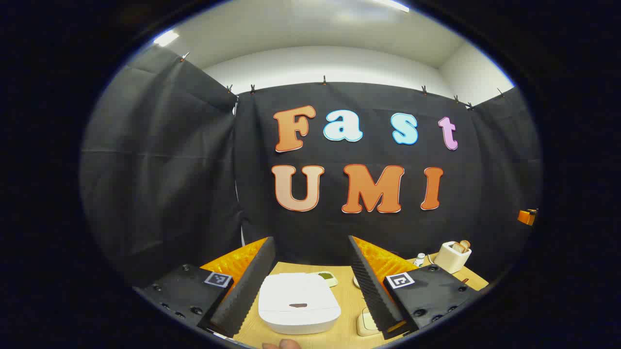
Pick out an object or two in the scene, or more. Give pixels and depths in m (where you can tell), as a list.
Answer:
- white rice cooker [298,303]
- wooden table [347,335]
- greenish dish [329,276]: 0.560 m

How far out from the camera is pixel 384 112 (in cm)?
79.1

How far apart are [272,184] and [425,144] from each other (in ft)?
3.241

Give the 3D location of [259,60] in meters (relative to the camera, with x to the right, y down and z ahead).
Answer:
(-0.439, -1.095, 0.919)

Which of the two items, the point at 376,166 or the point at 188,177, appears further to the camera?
the point at 376,166

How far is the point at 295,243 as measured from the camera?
2.970ft

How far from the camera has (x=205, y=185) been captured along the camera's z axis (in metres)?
0.704

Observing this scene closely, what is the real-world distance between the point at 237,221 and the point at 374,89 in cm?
135.8

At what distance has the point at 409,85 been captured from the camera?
79.2cm

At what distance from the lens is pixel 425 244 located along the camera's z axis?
72.9cm

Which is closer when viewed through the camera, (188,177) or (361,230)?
(188,177)

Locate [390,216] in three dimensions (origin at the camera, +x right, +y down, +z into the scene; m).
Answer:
(0.459, 0.277, 0.787)

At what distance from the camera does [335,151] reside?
2.779 feet

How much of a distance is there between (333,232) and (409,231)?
0.481 m

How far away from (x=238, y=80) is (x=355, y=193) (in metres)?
1.277

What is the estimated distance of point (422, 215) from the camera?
0.745 m

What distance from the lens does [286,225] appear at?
35.92 inches

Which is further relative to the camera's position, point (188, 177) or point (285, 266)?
point (285, 266)
